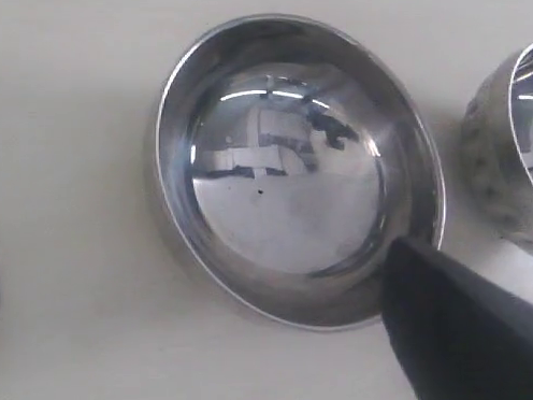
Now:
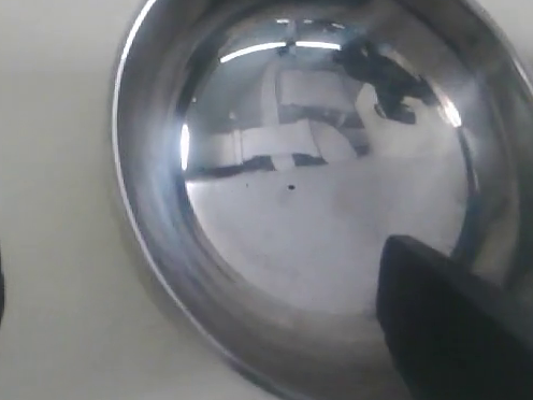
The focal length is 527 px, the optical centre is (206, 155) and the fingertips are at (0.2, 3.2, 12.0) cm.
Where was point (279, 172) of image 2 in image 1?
[255, 179]
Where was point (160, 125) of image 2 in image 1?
[178, 140]
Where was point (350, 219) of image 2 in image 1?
[301, 214]
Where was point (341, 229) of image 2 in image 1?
[294, 220]
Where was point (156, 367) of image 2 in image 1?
[165, 305]
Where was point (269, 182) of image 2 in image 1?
[245, 186]
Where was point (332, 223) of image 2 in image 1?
[289, 216]
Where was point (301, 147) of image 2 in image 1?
[271, 163]
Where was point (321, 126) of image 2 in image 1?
[286, 150]
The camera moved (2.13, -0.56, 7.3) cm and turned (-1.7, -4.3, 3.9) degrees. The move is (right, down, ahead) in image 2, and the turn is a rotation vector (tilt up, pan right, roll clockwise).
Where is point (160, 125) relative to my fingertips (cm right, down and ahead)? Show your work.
Match in image 1: (178, 140)
Lens distortion: small
Without the rotation = (178, 140) rotated by (1.7, 4.3, -3.9) degrees = (216, 125)
Disparity in x = 216 − 160 = 56 px
Pixels from centre = 216 − 206 = 10 px
Depth = (focal length × move right − pixels from centre × move ahead) / disparity = (527 × 2.13 − 10 × 7.3) / 56 = (1122.51 − 73) / 56 = 1049.51 / 56 = 18.7 cm
Right of the camera = (x − centre x) × depth / focal length = (160 − 206) × 18.7 / 527 = -1.6 cm
Down from the camera = (y − centre y) × depth / focal length = (125 − 155) × 18.7 / 527 = -1.1 cm
From the fingertips = (right, down, depth) − fingertips = (-1.6, -1.1, 18.7) − (0.2, 3.2, 12.0) = (-1.8, -4.3, 6.7) cm
If I closed now, would that point be between the fingertips? no
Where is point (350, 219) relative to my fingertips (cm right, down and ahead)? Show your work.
Match in image 1: (301, 214)
Lens distortion: small
Without the rotation = (301, 214) rotated by (1.7, 4.3, -3.9) degrees = (345, 191)
Disparity in y = 191 − 219 = -28 px
Pixels from centre = 191 − 155 = 36 px
Depth = (focal length × move down − pixels from centre × move ahead) / disparity = (527 × (-0.56) − 36 × 7.3) / (-28) = (-295.12 − 262.8) / (-28) = -557.92 / (-28) = 19.9 cm
Right of the camera = (x − centre x) × depth / focal length = (350 − 206) × 19.9 / 527 = 5.4 cm
Down from the camera = (y − centre y) × depth / focal length = (219 − 155) × 19.9 / 527 = 2.4 cm
From the fingertips = (right, down, depth) − fingertips = (5.4, 2.4, 19.9) − (0.2, 3.2, 12.0) = (5.2, -0.8, 7.9) cm
If I closed now, would that point be between the fingertips? no
